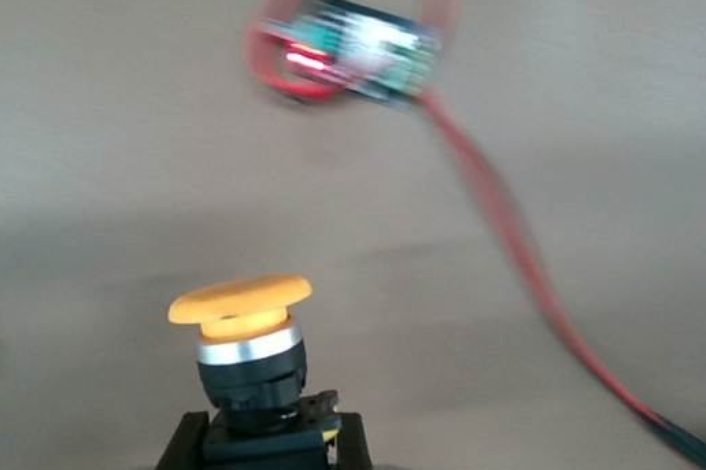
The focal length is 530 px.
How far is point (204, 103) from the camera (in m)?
0.231
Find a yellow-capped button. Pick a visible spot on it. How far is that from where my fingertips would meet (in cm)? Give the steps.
Where the fingertips would meet: at (272, 442), depth ~ 16.4 cm
Yellow-capped button: at (236, 310), depth ~ 13.1 cm
Forward = object depth - fingertip depth = 13.1 - 16.4 = -3.3 cm
Right of the fingertips ~ -0.7 cm
Down from the fingertips ~ -4.5 cm
Distance = sqrt(forward**2 + right**2 + down**2) = sqrt((-3.3)**2 + (-0.7)**2 + (-4.5)**2) = 5.6 cm
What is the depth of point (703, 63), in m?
0.228
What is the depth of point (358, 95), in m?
0.230
